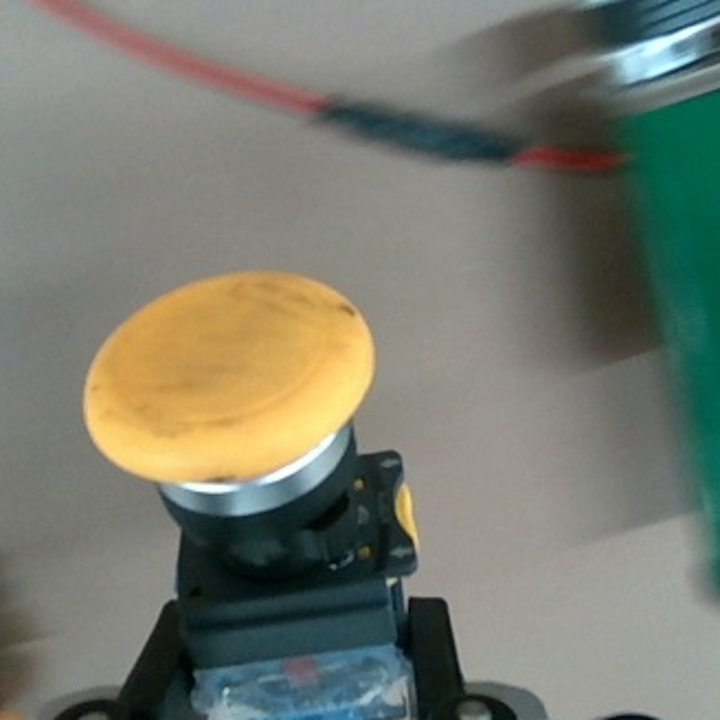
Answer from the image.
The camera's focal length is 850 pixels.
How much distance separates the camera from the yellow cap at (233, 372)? Depth: 112 millimetres.
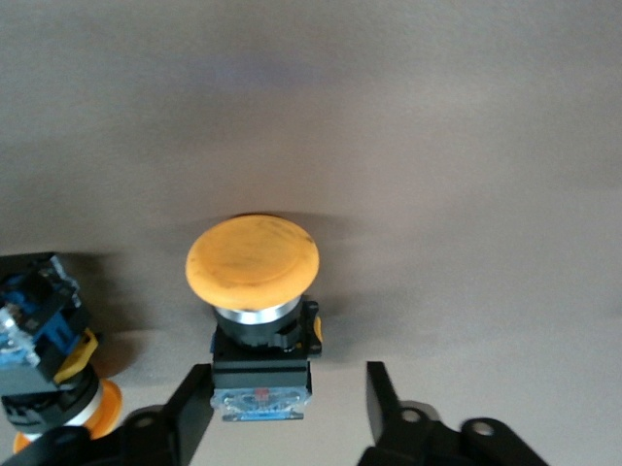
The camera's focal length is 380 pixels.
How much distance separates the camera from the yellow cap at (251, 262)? Depth: 107 millimetres.
